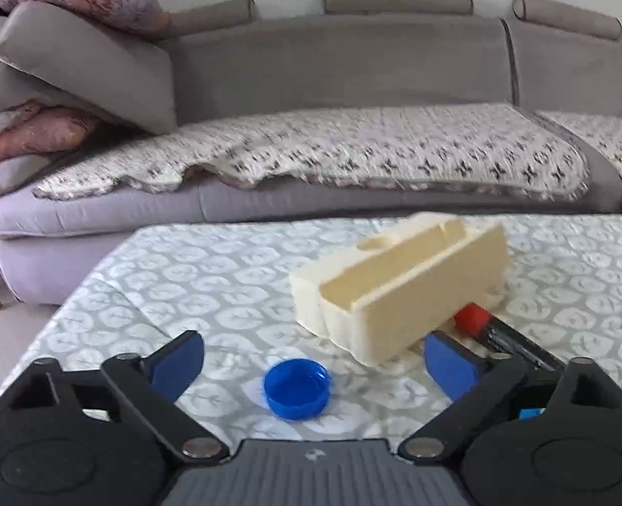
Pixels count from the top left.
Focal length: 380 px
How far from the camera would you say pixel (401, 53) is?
91.0 centimeters
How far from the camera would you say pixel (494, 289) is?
16.3 centimeters
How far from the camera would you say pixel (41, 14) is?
53.8 centimeters
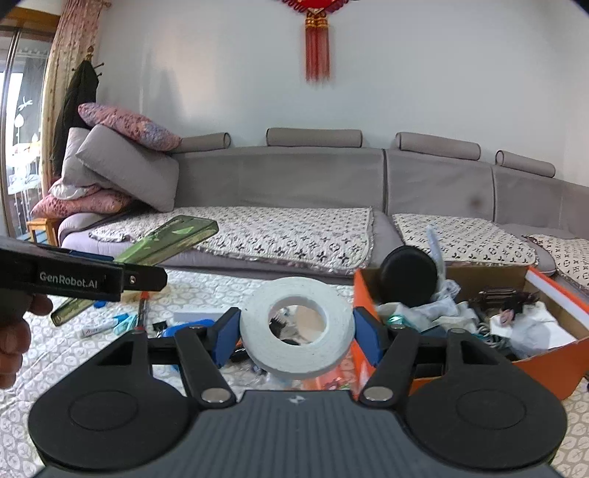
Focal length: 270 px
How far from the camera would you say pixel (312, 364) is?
9.6 centimeters
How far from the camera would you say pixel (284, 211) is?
105.7 centimeters
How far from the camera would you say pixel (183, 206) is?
127.2 centimeters
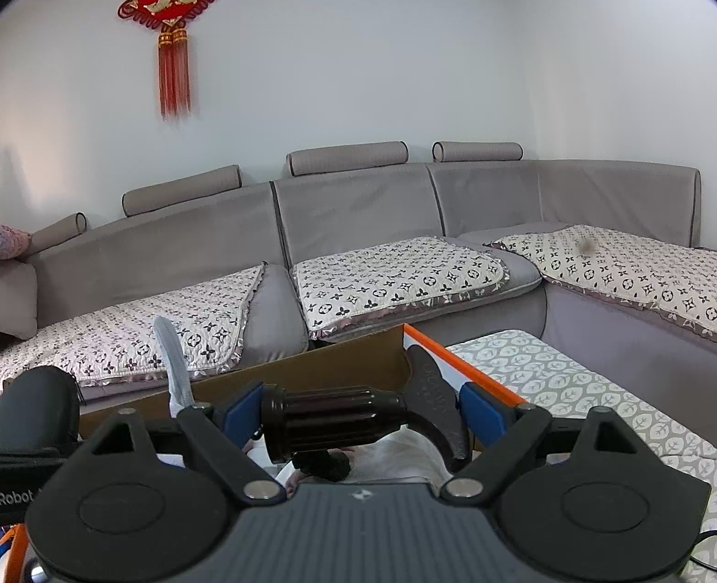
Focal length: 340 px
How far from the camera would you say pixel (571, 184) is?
112.9 centimeters
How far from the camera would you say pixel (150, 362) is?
51.6 centimeters
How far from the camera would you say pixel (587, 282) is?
60.6 centimeters
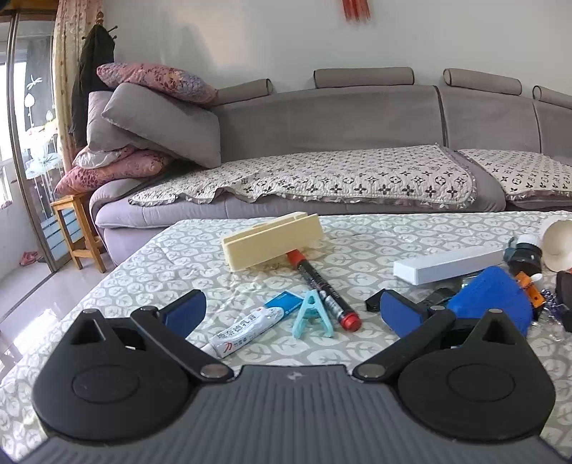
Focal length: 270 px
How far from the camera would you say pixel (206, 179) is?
78.2 centimeters
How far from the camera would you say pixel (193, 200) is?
64.6 centimeters
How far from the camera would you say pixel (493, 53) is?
79.3 centimeters
